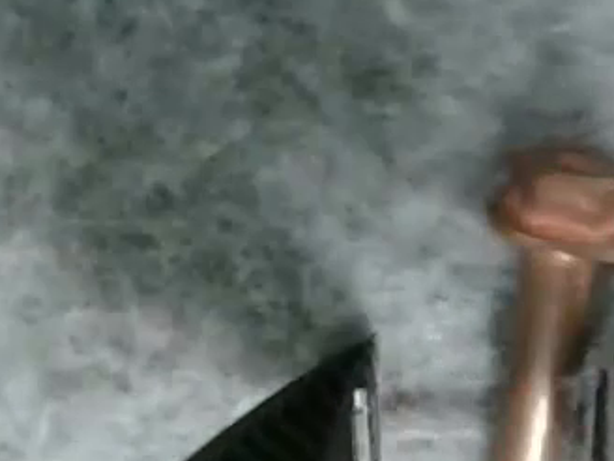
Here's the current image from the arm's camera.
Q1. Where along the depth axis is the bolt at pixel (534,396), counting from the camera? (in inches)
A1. roughly 4.3 in

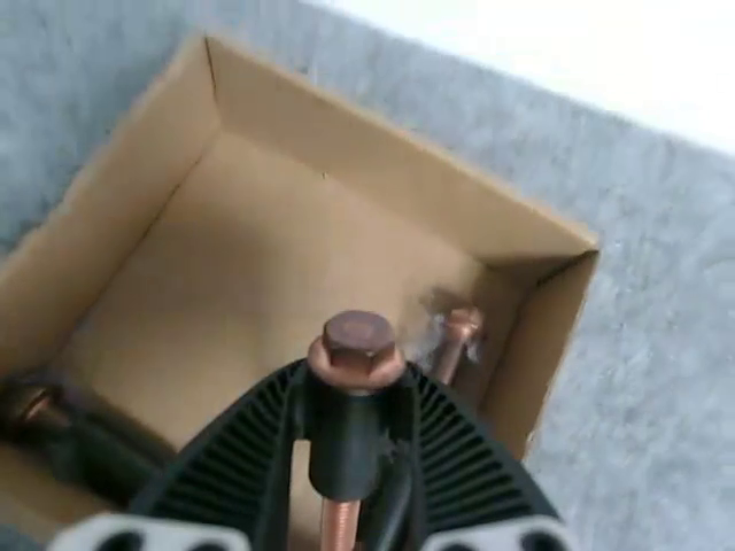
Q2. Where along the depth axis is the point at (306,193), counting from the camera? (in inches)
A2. roughly 8.4 in

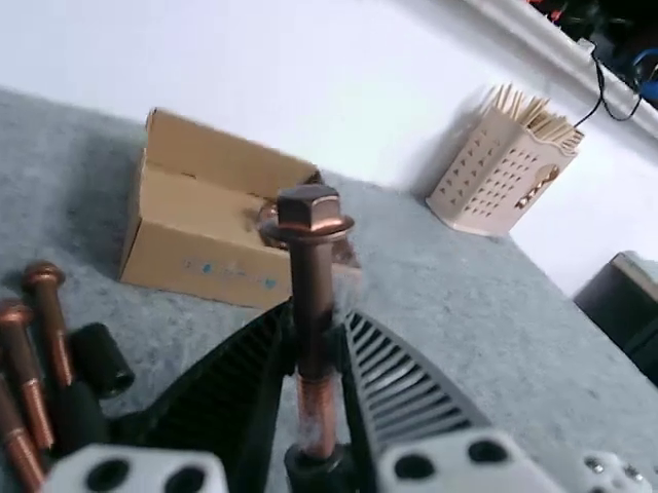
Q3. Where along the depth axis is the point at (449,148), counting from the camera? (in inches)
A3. roughly 23.2 in

